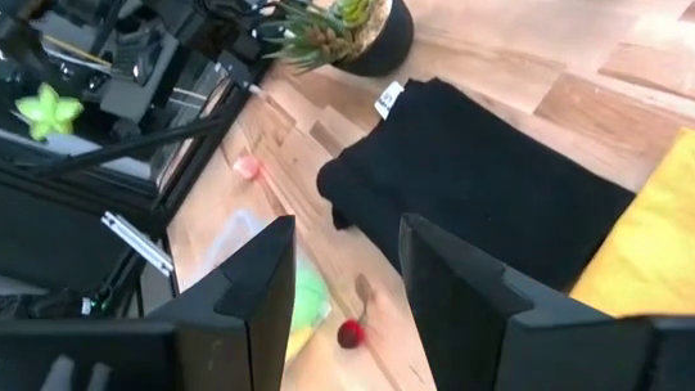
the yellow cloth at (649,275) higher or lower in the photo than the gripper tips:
Lower.
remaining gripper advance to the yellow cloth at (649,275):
0.086 m.
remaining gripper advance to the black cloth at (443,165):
0.221 m.
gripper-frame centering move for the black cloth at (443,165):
0.095 m right, 0.068 m down.
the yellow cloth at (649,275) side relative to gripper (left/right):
Right.
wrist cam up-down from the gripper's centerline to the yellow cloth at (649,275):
0.078 m down.
